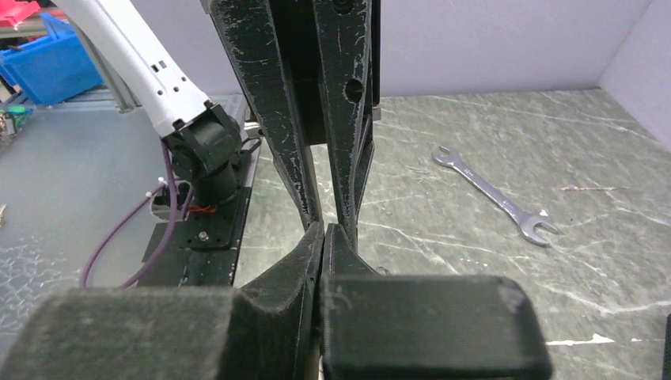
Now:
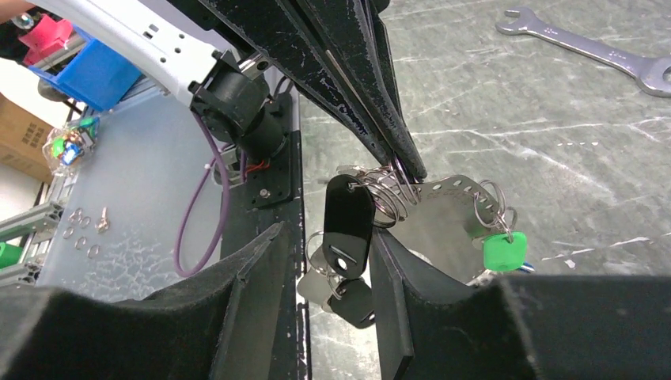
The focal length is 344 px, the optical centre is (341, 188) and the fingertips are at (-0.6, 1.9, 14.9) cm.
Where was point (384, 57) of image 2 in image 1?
[364, 161]
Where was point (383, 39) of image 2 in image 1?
[367, 149]
